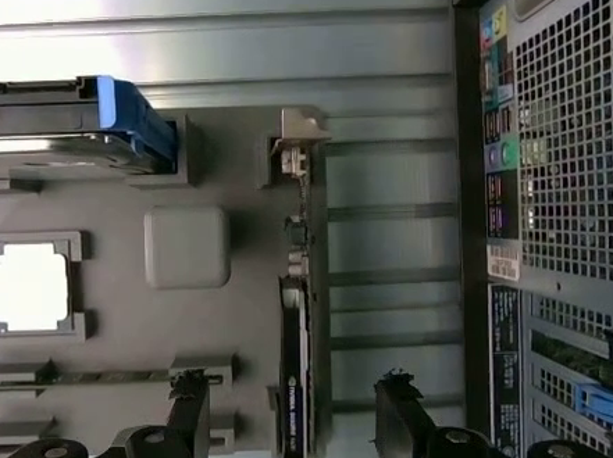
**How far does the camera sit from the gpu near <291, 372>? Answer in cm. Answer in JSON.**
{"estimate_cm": 25.6}

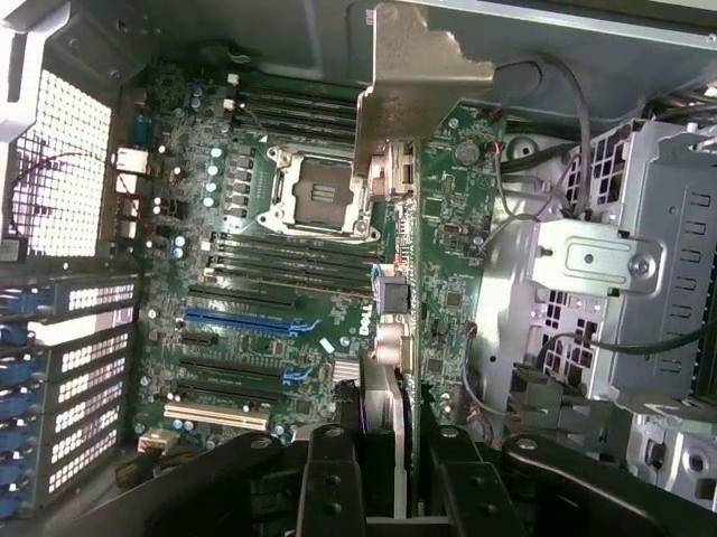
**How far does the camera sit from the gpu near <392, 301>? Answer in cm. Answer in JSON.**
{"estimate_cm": 13.1}

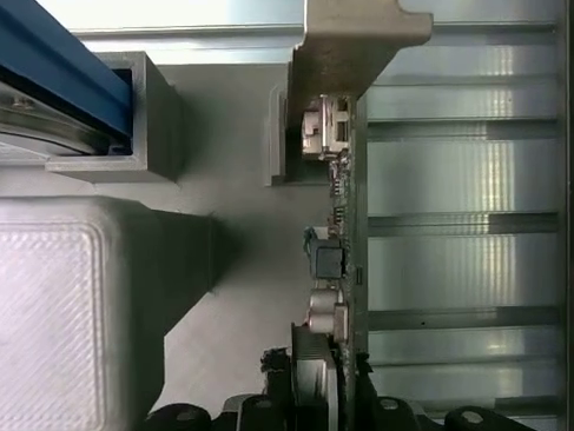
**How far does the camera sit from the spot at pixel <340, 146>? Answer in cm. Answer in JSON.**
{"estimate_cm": 11.6}

